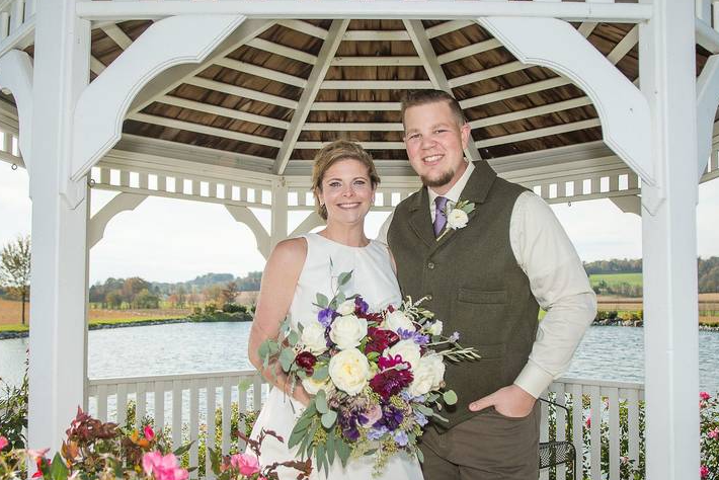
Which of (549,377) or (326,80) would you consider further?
(326,80)

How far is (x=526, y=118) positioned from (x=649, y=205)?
123 inches

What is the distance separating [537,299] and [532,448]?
1.99ft

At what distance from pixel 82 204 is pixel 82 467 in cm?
97

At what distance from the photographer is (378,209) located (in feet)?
19.1

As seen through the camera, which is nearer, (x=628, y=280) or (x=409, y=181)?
(x=409, y=181)

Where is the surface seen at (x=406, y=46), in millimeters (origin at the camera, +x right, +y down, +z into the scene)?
(358, -1464, 4686)

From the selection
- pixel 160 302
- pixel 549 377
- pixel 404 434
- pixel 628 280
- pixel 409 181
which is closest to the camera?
pixel 404 434

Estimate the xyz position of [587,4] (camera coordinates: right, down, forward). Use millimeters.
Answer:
(795, -818, 2145)

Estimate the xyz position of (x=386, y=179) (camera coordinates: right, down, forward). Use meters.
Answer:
(0.25, -0.55, 5.65)

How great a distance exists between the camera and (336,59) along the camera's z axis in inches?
187

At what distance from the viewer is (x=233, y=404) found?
5799 mm

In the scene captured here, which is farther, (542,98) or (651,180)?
(542,98)

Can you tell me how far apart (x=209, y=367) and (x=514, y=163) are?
14403mm

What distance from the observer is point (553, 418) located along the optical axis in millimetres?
5184

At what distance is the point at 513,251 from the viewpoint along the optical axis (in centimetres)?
247

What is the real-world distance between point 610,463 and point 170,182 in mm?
4276

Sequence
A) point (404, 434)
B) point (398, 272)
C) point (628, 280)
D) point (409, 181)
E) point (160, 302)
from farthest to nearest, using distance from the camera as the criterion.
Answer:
point (160, 302), point (628, 280), point (409, 181), point (398, 272), point (404, 434)

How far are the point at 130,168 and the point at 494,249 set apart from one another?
3.64m

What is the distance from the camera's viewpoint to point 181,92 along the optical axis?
476 cm

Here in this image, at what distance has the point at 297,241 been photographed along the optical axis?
2.72m

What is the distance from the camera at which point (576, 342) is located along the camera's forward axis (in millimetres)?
2301

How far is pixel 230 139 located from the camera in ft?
17.8
